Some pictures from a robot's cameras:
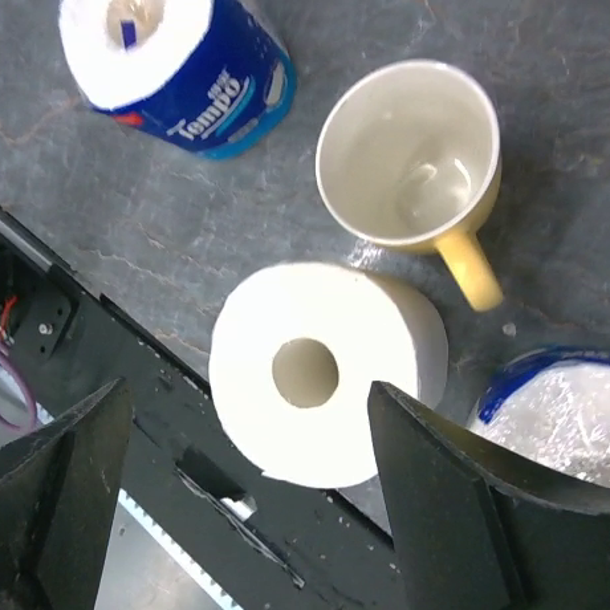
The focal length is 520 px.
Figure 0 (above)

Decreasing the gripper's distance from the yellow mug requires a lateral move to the right.
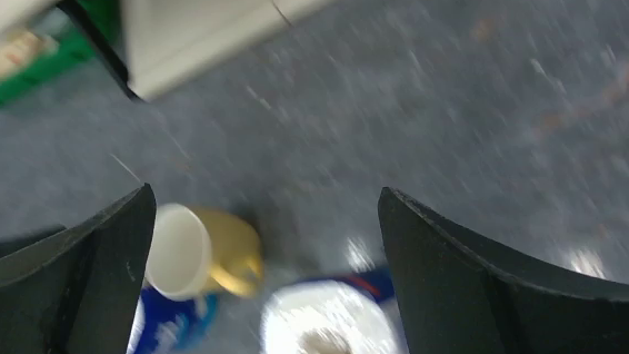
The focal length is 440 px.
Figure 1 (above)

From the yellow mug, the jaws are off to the right as seen in the photo.
